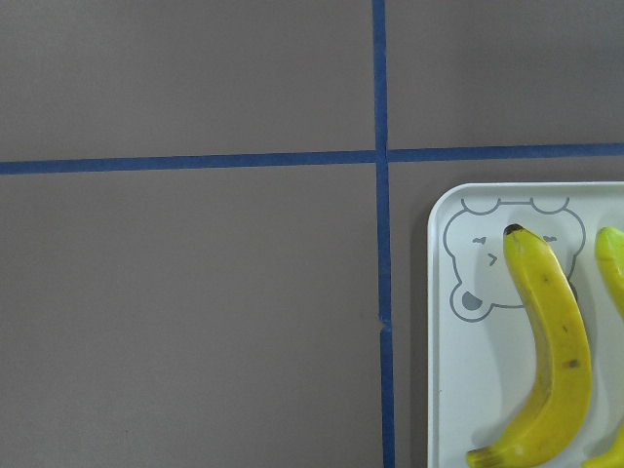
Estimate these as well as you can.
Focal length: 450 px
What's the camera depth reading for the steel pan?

can't see any steel pan

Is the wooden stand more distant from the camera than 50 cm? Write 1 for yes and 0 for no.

wooden stand not visible

